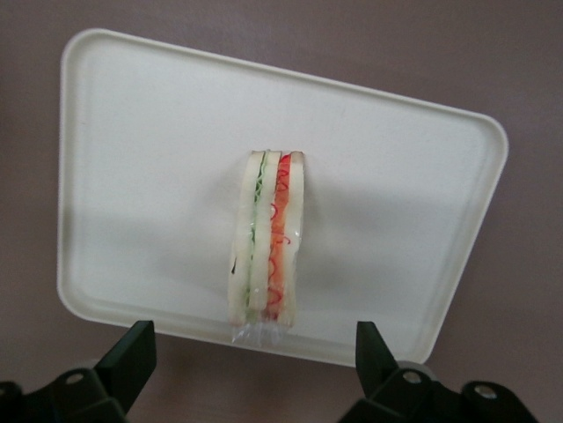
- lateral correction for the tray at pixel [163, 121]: left
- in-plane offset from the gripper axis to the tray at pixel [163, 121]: 3.6 in left, 4.4 in up
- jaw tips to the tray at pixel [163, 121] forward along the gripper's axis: 5.8 in
